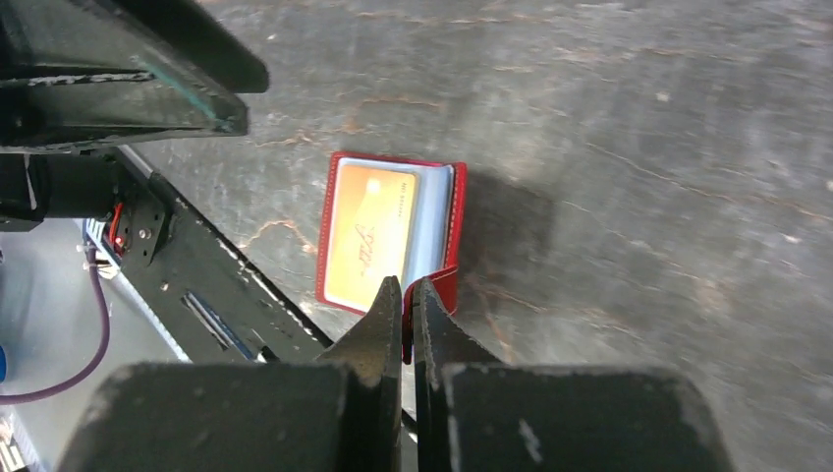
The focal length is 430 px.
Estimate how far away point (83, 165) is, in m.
0.395
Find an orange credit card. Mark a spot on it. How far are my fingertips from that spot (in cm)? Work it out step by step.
Where the fingertips would meet: pixel (409, 285), depth ≈ 15.0 cm
Orange credit card: pixel (374, 197), depth ≈ 26.0 cm
Ahead = object depth - fingertip depth = 26.0 - 15.0 = 11.0 cm
Right of the fingertips ≈ -2.3 cm
Down from the fingertips ≈ -4.1 cm
Total distance = √(ahead² + right² + down²) = √(11.0² + (-2.3)² + (-4.1)²) = 12.0 cm
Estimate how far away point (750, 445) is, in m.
0.180
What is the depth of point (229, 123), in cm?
16.4
